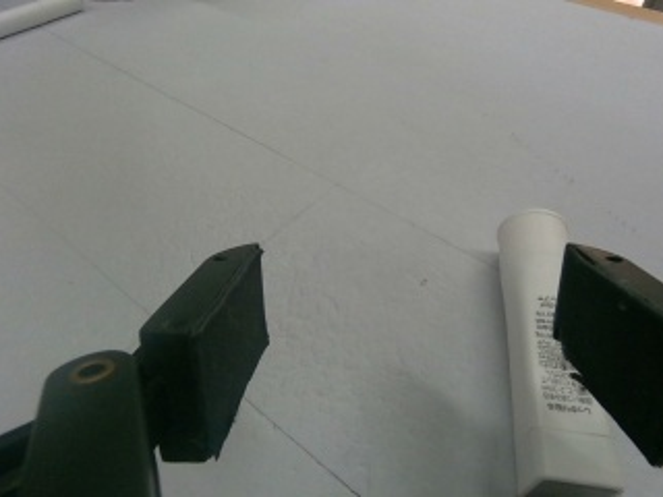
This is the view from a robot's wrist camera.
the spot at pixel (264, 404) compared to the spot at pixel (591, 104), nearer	the spot at pixel (264, 404)
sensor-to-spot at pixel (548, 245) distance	14.2 centimetres
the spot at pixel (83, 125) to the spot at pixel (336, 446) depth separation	11.0 centimetres
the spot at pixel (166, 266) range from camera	17.2 centimetres
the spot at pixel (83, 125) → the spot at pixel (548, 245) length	22.4 centimetres
